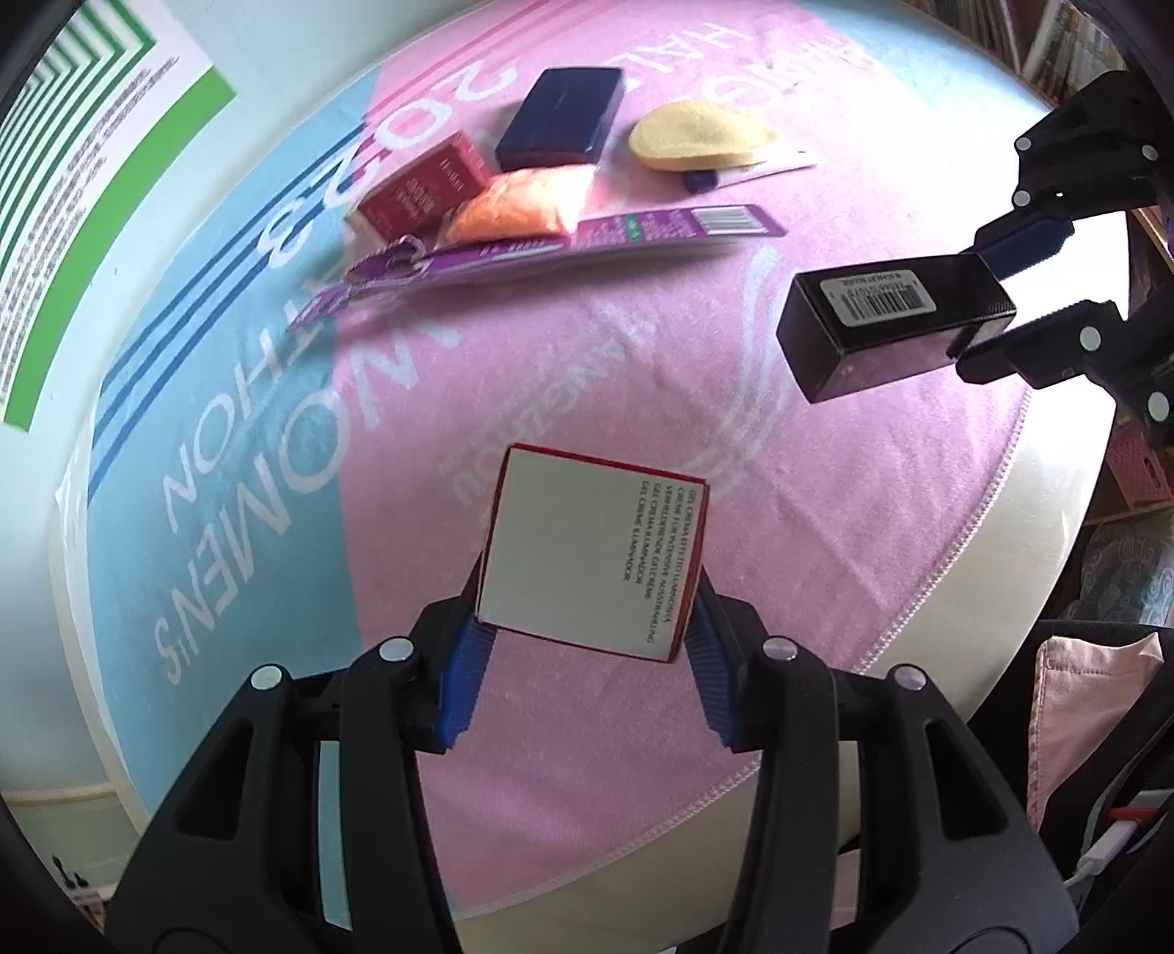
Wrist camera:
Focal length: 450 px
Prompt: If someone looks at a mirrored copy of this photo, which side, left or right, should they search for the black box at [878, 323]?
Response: left

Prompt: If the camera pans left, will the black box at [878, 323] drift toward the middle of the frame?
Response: no

